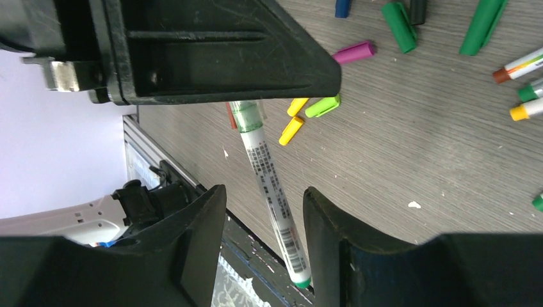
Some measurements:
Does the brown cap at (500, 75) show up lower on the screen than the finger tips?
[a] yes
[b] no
[b]
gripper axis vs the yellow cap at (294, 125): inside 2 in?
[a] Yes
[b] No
[b]
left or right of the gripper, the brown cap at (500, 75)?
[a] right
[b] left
[a]
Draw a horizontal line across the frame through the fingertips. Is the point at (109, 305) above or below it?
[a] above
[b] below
[b]
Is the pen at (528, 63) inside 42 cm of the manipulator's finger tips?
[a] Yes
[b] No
[a]
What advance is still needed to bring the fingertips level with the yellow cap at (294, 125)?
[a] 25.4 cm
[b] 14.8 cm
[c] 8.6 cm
[b]
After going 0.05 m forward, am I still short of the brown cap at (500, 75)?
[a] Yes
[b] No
[a]
